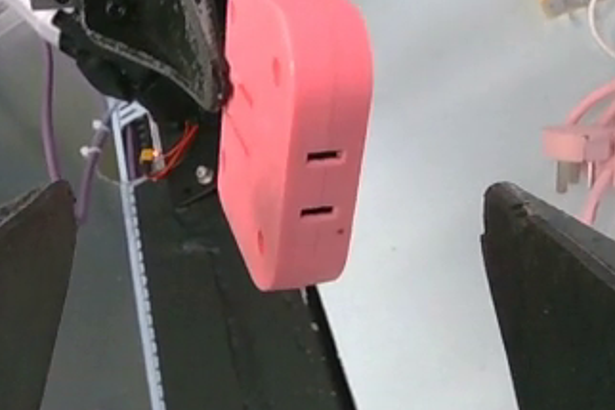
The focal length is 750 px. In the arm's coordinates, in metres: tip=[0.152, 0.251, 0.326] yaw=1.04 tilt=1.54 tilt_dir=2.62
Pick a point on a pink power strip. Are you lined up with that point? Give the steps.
Pink power strip: at (298, 50)
Going straight down, the gripper lands at: (277, 195)
Gap right in the image ≈ 0.016 m
Gap up in the image ≈ 0.015 m
Image right, in the arm's axes = (cos(yaw), sin(yaw)) = (cos(1.04), sin(1.04)) = (0.506, 0.862)
Image up, in the arm's axes = (-sin(yaw), cos(yaw)) = (-0.862, 0.506)
Move = gap right × image right + gap up × image up = 0.016 × (0.506, 0.862) + 0.015 × (-0.862, 0.506) = (-0.005, 0.021) m
Goal = tip + move = (0.152, 0.251) + (-0.005, 0.021) = (0.147, 0.272) m
Length of the move = √((-0.005)² + 0.021²) = 0.022 m
Lined up (within 0.02 m)? 0.022 ≥ 0.02, so no
